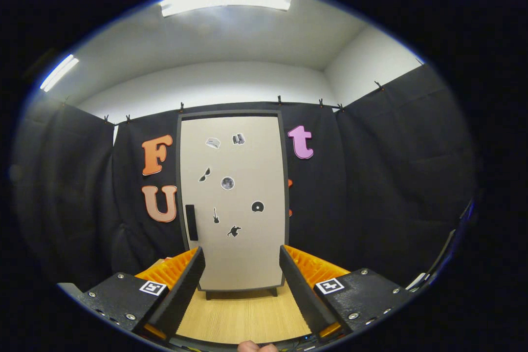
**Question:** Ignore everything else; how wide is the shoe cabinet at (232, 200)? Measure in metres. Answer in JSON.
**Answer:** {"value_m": 0.369}

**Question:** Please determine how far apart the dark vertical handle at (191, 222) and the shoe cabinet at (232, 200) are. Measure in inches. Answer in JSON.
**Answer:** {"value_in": 6.1}

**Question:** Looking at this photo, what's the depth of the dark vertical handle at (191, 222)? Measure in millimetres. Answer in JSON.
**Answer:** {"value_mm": 473}

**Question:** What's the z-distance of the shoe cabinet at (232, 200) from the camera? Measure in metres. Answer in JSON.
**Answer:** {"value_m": 0.500}

